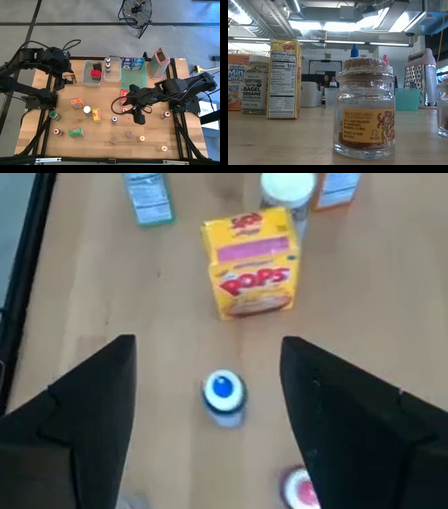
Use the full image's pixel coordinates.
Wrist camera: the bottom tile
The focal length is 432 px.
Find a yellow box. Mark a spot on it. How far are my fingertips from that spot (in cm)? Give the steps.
Where the fingertips would meet: pixel (213, 355), depth ≈ 10.9 cm
Yellow box: pixel (250, 263), depth ≈ 33.9 cm
Forward = object depth − fingertip depth = 33.9 − 10.9 = 23.0 cm
Right of the fingertips ≈ 5.1 cm
Down from the fingertips ≈ -3.3 cm
Total distance = √(forward² + right² + down²) = √(23.0² + 5.1² + (-3.3)²) = 23.8 cm
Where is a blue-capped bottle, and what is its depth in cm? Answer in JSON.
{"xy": [222, 394], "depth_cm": 30.9}
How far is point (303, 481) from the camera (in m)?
0.278
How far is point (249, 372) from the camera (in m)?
0.410
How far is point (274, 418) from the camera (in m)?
0.389
